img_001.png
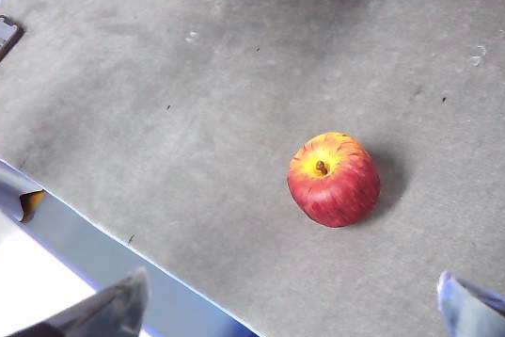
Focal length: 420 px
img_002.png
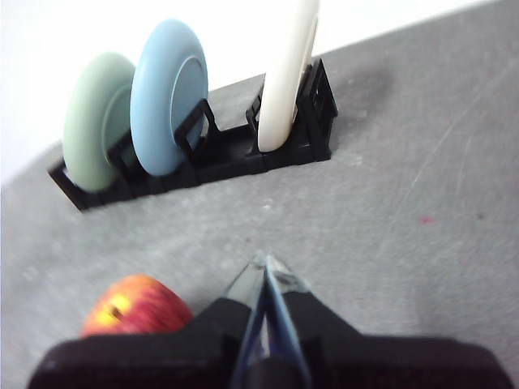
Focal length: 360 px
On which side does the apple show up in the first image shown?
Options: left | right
right

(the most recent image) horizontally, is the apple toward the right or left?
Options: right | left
left

